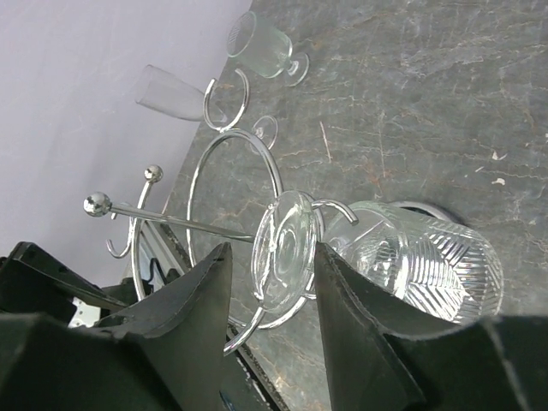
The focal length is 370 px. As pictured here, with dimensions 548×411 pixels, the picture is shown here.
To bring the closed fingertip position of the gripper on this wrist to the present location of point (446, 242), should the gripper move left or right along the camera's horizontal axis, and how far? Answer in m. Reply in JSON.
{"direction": "right", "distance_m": 0.163}

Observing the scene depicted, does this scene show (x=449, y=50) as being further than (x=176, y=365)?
Yes

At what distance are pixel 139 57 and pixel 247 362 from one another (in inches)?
24.09

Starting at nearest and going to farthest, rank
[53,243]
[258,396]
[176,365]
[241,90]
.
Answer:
[176,365], [258,396], [241,90], [53,243]

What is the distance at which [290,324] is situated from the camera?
1.593 feet

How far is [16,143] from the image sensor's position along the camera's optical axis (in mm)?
693

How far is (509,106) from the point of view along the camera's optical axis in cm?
34.1

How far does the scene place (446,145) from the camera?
0.379m

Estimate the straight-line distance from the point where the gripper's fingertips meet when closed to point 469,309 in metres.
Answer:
0.259

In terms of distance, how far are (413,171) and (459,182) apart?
5.3 cm

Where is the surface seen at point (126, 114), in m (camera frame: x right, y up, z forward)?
(-0.310, 0.192, 0.777)

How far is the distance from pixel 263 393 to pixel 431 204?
13.10 inches

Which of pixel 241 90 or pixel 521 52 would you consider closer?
pixel 521 52

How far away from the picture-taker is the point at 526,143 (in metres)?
0.325

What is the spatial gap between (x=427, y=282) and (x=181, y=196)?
0.579 metres

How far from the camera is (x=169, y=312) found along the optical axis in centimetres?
7.8

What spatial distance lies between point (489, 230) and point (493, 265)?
31 millimetres

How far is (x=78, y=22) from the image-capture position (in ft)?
2.184

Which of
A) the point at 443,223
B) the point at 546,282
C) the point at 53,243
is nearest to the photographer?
the point at 546,282

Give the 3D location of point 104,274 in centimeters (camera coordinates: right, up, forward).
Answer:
(-41.8, -17.0, 90.7)

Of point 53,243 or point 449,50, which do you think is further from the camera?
point 53,243

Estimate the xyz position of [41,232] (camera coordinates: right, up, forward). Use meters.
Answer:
(-0.496, -0.058, 0.786)

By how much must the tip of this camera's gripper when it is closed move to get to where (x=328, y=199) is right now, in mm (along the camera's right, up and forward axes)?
(71, 25, 327)

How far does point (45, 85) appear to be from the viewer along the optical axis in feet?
2.229

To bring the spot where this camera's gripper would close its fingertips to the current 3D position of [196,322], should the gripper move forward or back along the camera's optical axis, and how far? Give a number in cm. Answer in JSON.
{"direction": "back", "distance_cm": 6.9}

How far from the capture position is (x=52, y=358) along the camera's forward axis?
1.38 inches

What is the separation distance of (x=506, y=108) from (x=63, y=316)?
0.494m
